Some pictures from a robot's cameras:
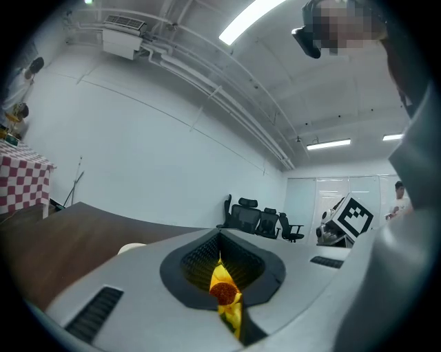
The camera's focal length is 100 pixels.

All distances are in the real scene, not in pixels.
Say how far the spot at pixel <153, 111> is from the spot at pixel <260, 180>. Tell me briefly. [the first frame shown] Looks like 299 centimeters.
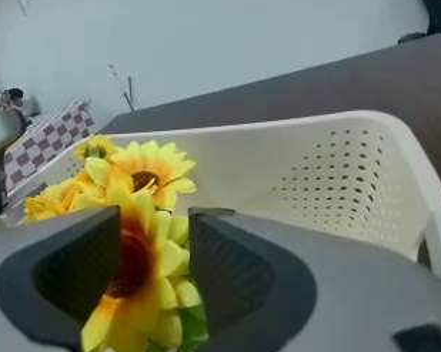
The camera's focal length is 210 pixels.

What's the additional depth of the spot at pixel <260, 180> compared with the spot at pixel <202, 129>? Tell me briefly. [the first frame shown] My estimate is 100 centimeters.
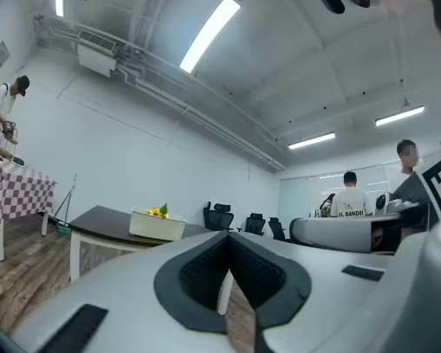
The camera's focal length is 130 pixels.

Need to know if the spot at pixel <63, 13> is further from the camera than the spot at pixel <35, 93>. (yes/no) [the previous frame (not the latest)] No.
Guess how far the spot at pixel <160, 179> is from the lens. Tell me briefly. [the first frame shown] 147 centimeters from the camera.
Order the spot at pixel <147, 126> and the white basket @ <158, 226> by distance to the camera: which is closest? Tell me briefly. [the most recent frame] The white basket @ <158, 226> is closer.
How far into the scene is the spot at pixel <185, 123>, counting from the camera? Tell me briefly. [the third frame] Around 280 centimeters.
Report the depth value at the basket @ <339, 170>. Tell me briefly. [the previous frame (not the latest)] Maybe 18 centimeters.
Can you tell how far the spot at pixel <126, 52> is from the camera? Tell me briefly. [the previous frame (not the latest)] It's 162 centimeters away.
